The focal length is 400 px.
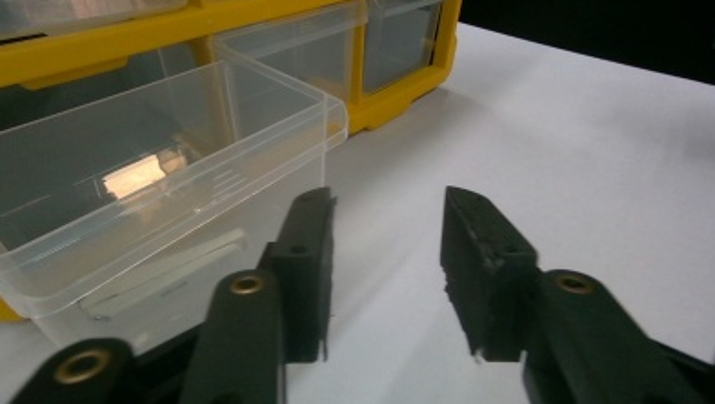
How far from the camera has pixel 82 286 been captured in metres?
0.099

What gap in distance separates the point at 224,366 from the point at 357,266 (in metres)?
0.171

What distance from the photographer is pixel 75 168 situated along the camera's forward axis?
0.167 meters

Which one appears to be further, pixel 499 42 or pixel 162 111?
pixel 499 42

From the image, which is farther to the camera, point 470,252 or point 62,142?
point 62,142

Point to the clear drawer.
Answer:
(146, 188)

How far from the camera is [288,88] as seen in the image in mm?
166

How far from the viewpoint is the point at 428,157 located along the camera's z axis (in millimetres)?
309

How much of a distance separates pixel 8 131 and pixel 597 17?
75.6cm

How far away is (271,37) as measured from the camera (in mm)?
215

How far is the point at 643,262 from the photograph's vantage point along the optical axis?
0.792 ft

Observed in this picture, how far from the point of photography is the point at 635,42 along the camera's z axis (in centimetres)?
58.8

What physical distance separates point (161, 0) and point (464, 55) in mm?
381

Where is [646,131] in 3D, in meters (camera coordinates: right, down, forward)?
(0.266, -0.065, 0.365)

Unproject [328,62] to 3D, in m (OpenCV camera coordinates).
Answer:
(-0.020, -0.096, 0.272)

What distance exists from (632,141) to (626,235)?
137 mm

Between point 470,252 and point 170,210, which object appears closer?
point 470,252

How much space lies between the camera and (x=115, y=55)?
0.161 m
